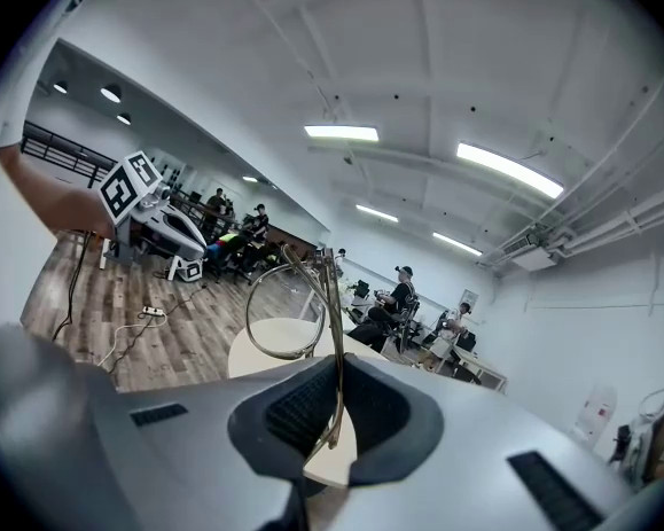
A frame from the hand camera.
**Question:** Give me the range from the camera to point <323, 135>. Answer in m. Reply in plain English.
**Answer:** The camera is 2.20 m from point <323, 135>.

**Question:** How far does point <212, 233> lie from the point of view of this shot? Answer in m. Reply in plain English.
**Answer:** About 3.61 m from the camera.

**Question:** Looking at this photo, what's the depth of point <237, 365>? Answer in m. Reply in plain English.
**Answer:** Close to 0.47 m.

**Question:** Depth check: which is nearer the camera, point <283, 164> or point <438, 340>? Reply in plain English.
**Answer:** The nearer one is point <438, 340>.

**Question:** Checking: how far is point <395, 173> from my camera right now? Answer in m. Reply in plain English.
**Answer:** Estimated at 3.18 m.

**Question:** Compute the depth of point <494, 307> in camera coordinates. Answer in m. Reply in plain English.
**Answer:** It's 3.25 m away.

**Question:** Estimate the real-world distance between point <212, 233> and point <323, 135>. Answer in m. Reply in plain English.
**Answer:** Estimated: 3.21 m.

